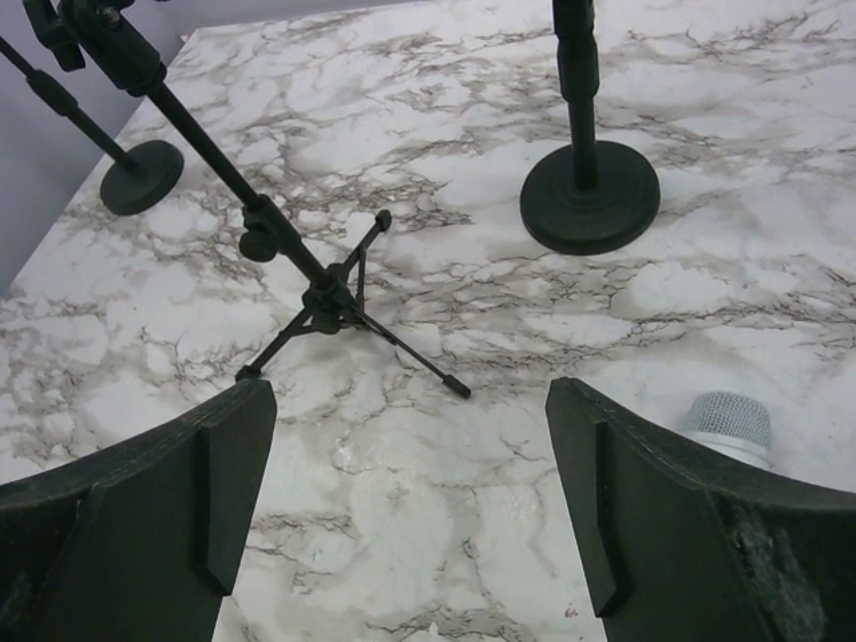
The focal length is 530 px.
Poking the silver-headed microphone so it moves away from the image's vertical centre line: left or right side? -> left
Suppose the lens faces south horizontally: is the silver-headed microphone more to the west or east of the image centre? -> west
